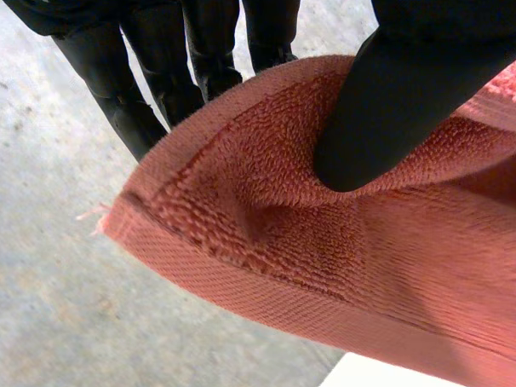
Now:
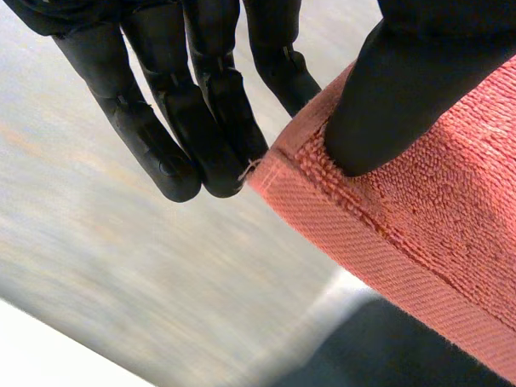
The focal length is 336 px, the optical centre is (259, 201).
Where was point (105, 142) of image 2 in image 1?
[61, 278]
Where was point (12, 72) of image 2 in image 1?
[3, 202]
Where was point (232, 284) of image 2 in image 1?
out of view
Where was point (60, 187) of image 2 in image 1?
[0, 312]
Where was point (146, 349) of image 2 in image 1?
out of view
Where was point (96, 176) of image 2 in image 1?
[40, 307]
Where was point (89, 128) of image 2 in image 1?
[52, 262]
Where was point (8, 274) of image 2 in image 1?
out of view
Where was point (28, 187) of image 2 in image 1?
out of view
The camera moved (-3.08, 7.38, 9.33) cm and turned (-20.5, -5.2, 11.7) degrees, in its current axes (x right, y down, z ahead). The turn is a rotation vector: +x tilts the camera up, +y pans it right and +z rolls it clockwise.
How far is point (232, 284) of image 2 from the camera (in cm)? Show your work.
Match in image 1: out of view, so can't triangulate
Estimated depth ≈ 60.6 cm
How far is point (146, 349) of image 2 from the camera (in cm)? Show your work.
Match in image 1: out of view, so can't triangulate
Estimated depth ≈ 59.1 cm
